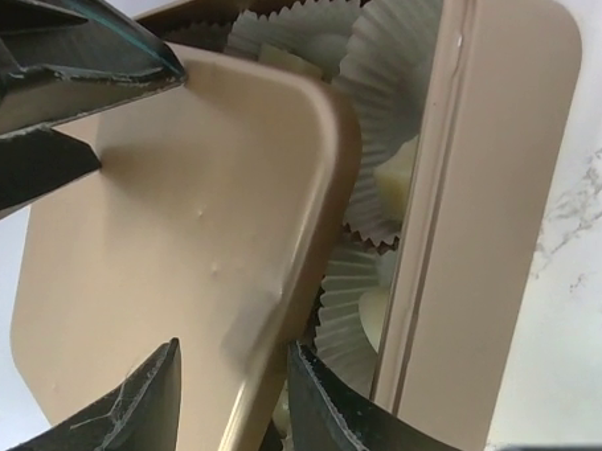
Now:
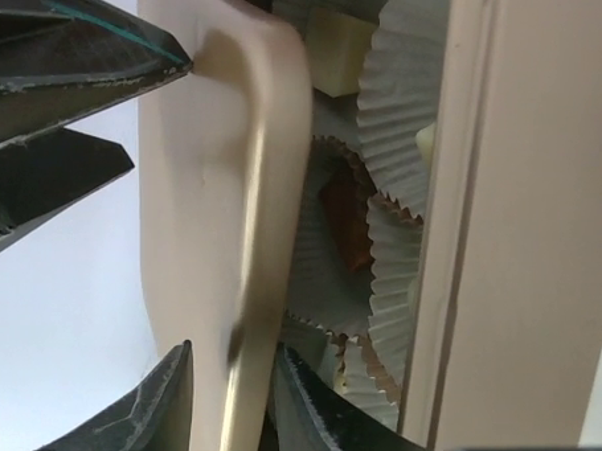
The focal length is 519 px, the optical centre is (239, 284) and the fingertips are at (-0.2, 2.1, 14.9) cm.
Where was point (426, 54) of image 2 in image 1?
[372, 101]
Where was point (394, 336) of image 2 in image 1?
[341, 344]
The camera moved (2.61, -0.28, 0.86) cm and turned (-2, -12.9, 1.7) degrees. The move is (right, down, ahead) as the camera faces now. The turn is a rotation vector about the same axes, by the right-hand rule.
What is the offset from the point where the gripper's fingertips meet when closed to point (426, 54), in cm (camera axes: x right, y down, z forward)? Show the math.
Match in image 1: (372, 101)
Lens distortion: small
Without the rotation = (372, 101) rotated by (2, 12.9, -1.7) degrees = (503, 57)
Disparity in x = 503 - 426 = 77 px
Pixels from centre = 503 - 239 = 264 px
Depth = (focal length × move right - pixels from centre × move ahead) / disparity = (519 × 2.61 - 264 × 0.86) / 77 = (1354.59 - 227.04) / 77 = 1127.55 / 77 = 14.6 cm
Right of the camera = (x - centre x) × depth / focal length = (426 - 239) × 14.6 / 519 = 5.3 cm
Down from the camera = (y - centre y) × depth / focal length = (54 - 284) × 14.6 / 519 = -6.5 cm
Offset = (right, down, depth) - fingertips = (5.3, -6.5, 14.6) - (-0.2, 2.1, 14.9) = (5.5, -8.6, -0.3) cm
Between the fingers? no
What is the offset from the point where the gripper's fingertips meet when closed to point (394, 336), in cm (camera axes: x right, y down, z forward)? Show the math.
Match in image 1: (341, 344)
Lens distortion: small
Without the rotation = (341, 344) rotated by (2, 12.9, -1.7) degrees = (471, 324)
Disparity in x = 471 - 394 = 77 px
Pixels from centre = 471 - 239 = 232 px
Depth = (focal length × move right - pixels from centre × move ahead) / disparity = (519 × 2.61 - 232 × 0.86) / 77 = (1354.59 - 199.52) / 77 = 1155.07 / 77 = 15.0 cm
Right of the camera = (x - centre x) × depth / focal length = (394 - 239) × 15.0 / 519 = 4.5 cm
Down from the camera = (y - centre y) × depth / focal length = (336 - 284) × 15.0 / 519 = 1.5 cm
Offset = (right, down, depth) - fingertips = (4.5, 1.5, 15.0) - (-0.2, 2.1, 14.9) = (4.7, -0.6, 0.1) cm
Between the fingers? maybe
